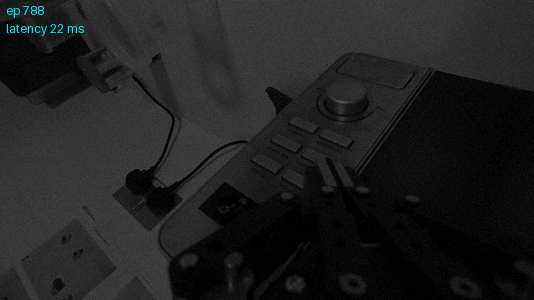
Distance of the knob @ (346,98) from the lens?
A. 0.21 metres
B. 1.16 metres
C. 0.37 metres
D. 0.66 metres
A. 0.21 metres
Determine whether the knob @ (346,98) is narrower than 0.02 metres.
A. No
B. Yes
A. No
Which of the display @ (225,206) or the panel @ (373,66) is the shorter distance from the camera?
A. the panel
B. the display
B. the display
